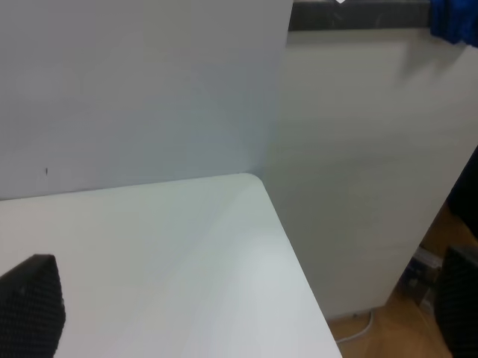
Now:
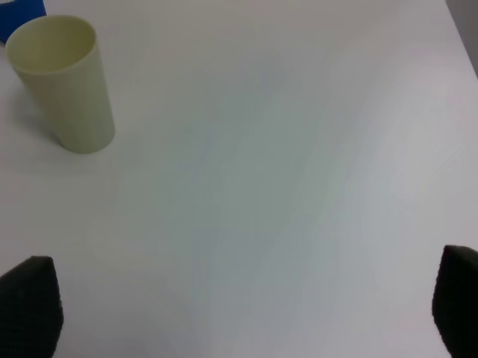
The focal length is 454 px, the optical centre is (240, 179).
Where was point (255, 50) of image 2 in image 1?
[95, 262]
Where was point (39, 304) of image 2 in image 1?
on the gripper
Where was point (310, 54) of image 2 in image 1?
[149, 257]
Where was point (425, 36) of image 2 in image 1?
[247, 220]
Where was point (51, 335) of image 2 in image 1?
on the gripper
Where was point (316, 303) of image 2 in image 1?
out of view
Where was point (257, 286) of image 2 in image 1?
out of view
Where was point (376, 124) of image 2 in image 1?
[214, 325]
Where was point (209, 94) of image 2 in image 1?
hidden
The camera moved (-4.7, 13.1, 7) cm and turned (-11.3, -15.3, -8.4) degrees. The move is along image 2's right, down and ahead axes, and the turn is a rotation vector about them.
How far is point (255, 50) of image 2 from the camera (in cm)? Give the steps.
Same point in image 1: (95, 262)
Lens distortion: small
Without the rotation = (95, 262) rotated by (11.3, 15.3, 8.4) degrees = (218, 158)
Disparity in y = 158 - 50 = 108 px
Pixels from centre = 158 - 179 = -21 px
Depth = (focal length * move down - pixels from centre * move ahead) / disparity = (454 * 13.1 - (-21) * 7) / 108 = (5947.4 - (-147)) / 108 = 6094.4 / 108 = 56.4 cm
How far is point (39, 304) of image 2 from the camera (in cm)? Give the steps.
Same point in image 1: it moves with the camera, so can't triangulate
Depth by eye ≈ 10.7 cm
